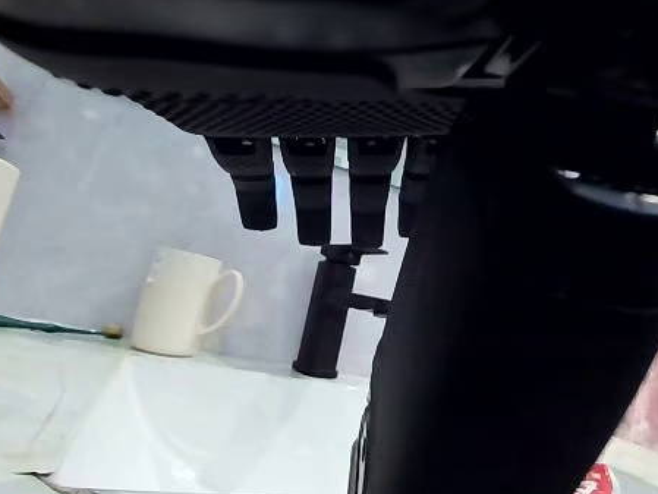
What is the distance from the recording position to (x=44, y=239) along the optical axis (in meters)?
0.563

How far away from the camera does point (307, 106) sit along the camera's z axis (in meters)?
0.075

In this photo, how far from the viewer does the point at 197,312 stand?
53.3cm

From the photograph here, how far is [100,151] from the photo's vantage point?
581 mm

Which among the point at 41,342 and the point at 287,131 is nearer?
the point at 287,131

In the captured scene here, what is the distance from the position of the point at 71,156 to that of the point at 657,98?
63.5cm

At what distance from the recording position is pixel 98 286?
0.577 meters

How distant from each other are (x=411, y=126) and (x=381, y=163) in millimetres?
54

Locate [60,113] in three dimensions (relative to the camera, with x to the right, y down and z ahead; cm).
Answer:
(-31.3, -15.6, 57.1)

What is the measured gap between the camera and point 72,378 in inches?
14.19

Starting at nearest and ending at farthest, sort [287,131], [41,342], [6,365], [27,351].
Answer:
1. [287,131]
2. [6,365]
3. [27,351]
4. [41,342]

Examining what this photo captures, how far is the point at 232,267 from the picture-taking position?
0.621m

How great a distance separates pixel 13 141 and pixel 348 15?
632 mm

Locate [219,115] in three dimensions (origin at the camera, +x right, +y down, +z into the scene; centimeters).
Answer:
(-1.9, -2.3, 8.3)

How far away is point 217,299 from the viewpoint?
1.801 feet

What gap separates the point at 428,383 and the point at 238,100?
0.052 m

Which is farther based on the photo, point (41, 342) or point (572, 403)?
point (41, 342)

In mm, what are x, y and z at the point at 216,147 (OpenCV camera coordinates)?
(-31, -28, 129)

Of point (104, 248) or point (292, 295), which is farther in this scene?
point (292, 295)

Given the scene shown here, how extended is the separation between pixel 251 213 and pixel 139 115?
0.506m

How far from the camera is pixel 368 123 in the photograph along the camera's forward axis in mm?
81

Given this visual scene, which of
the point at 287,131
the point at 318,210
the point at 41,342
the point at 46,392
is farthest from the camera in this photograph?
the point at 41,342

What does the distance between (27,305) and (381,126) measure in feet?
1.977
